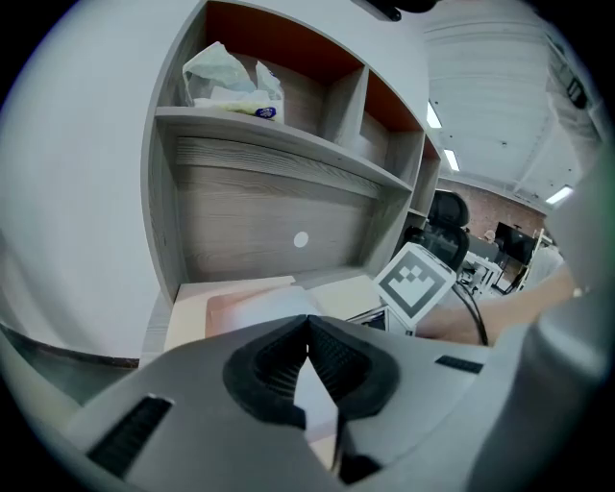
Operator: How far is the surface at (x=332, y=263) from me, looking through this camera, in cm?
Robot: I'd estimate 53.7 centimeters.
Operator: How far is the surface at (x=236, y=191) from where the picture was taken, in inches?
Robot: The surface at (x=236, y=191) sits about 11.1 inches away.
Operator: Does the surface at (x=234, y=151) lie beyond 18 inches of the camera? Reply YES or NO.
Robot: NO
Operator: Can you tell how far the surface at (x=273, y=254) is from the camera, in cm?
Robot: It's roughly 39.3 centimeters from the lens.
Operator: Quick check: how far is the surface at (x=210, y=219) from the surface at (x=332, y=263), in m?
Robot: Roughly 0.416 meters in a straight line.
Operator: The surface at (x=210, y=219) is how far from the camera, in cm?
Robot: 27.8 centimeters.
